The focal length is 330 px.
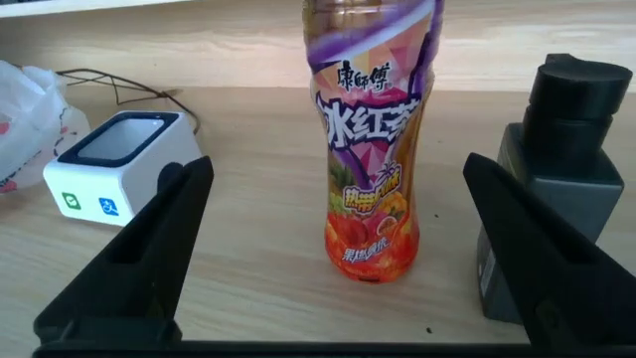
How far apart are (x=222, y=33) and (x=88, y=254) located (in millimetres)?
415

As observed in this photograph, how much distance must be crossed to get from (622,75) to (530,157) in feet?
0.144

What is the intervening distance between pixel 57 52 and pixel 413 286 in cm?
87.2

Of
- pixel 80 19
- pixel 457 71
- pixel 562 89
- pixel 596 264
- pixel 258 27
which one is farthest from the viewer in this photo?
pixel 80 19

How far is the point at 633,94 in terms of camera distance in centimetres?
39.0

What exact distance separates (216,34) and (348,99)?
1.612 feet

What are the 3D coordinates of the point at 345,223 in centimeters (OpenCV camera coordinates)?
(1.7, 2.7, 19.7)

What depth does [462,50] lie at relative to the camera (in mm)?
420

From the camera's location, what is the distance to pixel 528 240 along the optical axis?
0.083 meters

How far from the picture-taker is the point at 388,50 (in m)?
0.133

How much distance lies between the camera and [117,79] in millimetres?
683

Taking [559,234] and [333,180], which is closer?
[559,234]

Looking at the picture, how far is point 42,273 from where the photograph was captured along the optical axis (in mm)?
257

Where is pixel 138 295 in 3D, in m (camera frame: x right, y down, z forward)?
(-0.038, 0.025, 0.068)

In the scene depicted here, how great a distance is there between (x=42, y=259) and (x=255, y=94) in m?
0.374

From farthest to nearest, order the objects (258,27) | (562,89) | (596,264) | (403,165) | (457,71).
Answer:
(258,27) → (457,71) → (403,165) → (562,89) → (596,264)

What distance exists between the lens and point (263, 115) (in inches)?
18.79

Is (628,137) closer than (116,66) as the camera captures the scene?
Yes

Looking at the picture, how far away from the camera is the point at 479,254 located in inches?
8.38

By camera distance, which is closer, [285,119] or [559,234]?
[559,234]

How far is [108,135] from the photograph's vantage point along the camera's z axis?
32.5cm

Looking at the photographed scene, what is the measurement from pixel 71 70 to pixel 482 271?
2.913ft

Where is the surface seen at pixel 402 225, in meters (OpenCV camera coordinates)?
(0.052, 0.028, 0.196)
